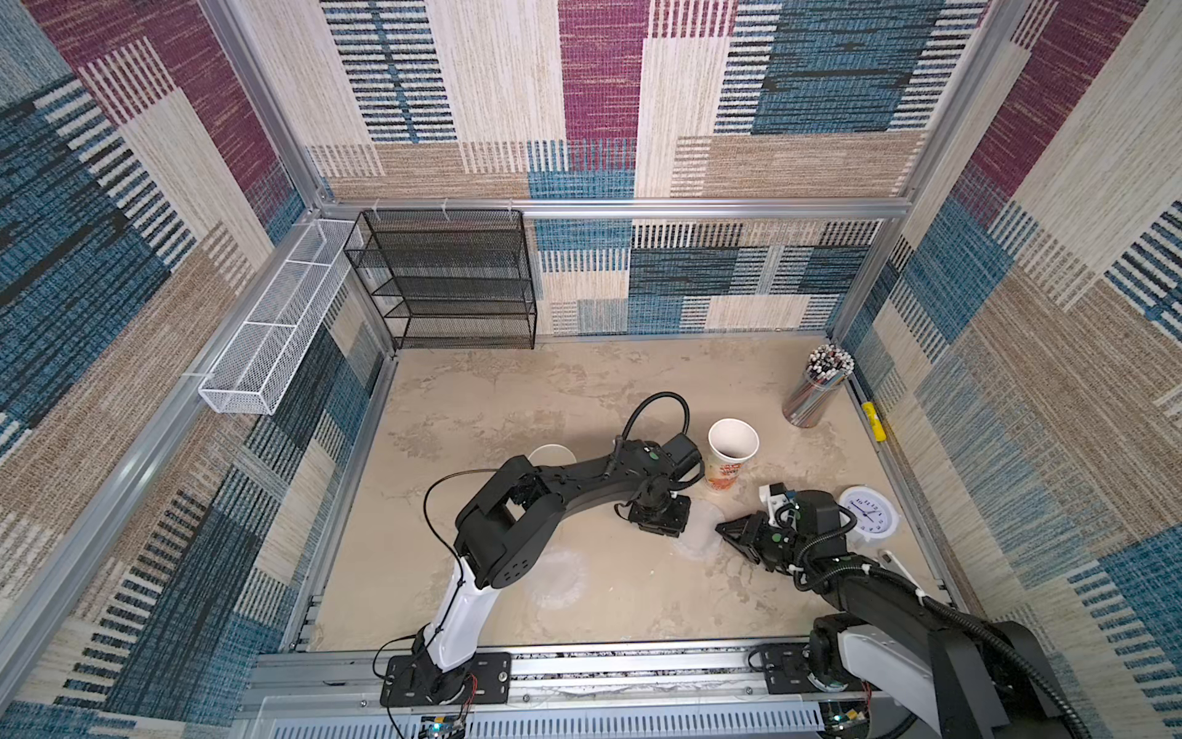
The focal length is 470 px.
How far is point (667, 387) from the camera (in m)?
1.146
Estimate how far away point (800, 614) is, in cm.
81.3
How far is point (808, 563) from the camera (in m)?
0.693
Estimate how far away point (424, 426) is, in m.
1.068
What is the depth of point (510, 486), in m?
0.537
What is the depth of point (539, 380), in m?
1.158
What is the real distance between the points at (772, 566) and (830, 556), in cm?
14.8
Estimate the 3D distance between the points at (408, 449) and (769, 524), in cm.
75.5
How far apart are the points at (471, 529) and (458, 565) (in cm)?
6.3
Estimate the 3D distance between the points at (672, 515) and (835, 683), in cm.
33.6
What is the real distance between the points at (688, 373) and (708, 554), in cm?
45.8
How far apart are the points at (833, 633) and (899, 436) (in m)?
0.558
